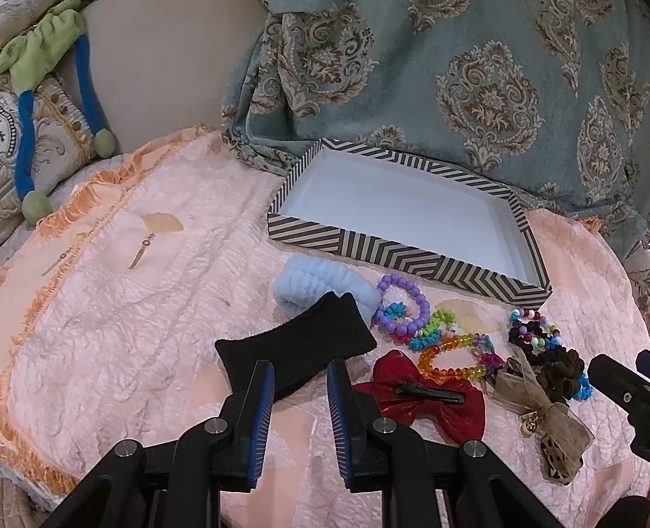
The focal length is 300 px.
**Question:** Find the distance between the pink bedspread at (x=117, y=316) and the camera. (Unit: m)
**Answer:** 0.221

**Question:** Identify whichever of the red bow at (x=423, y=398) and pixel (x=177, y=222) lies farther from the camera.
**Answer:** pixel (x=177, y=222)

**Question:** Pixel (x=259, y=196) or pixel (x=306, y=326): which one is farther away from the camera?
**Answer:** pixel (x=259, y=196)

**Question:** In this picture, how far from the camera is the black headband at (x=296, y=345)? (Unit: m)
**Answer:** 0.192

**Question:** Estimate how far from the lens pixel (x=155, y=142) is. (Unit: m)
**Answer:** 0.498

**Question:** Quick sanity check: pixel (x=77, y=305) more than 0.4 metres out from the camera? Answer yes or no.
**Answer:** No.

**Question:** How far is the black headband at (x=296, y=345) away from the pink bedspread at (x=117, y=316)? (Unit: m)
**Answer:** 0.173

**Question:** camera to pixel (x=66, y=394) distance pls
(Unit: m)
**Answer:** 0.158

